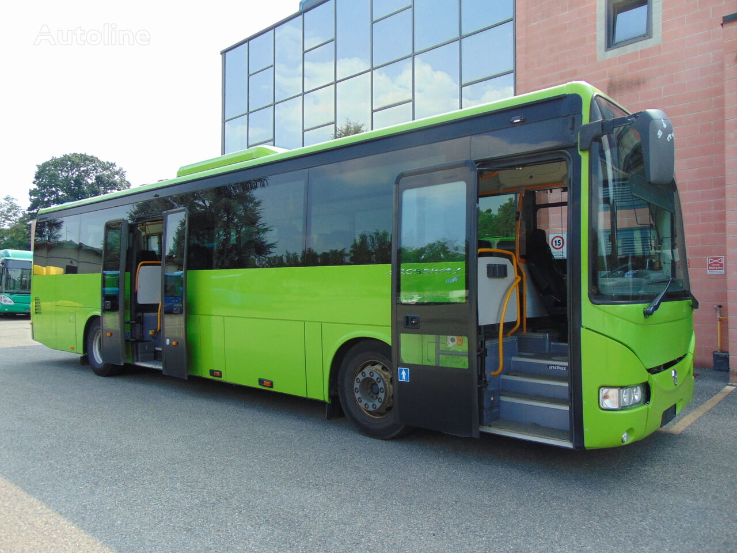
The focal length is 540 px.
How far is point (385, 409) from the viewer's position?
5406mm

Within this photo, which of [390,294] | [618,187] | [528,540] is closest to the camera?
[528,540]

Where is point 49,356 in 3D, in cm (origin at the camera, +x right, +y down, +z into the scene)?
(-718, 181, 1209)

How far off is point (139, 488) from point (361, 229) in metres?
3.07

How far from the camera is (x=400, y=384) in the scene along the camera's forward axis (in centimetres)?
499

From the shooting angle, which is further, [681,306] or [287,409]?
[287,409]

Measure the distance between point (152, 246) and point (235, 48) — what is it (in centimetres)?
1293

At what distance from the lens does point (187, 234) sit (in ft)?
25.2

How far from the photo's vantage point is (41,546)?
330cm

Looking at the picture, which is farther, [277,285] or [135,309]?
[135,309]

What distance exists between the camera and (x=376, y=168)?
552 cm

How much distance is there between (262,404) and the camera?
727 cm

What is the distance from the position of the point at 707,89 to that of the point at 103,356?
37.1ft

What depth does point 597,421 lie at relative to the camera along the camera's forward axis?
3.98 m

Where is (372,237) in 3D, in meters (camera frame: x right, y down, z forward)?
(0.04, -0.40, 5.47)

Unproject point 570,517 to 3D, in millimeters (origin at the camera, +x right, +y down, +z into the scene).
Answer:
(1362, 1626, 3631)

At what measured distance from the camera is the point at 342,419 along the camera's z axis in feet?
20.7

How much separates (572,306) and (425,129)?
2164 mm

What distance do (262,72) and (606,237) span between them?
17.0 m

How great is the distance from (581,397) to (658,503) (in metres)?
0.87

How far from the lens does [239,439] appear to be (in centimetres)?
556

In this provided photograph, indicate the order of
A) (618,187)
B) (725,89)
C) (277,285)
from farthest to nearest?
(725,89) > (277,285) > (618,187)

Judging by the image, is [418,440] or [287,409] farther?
[287,409]
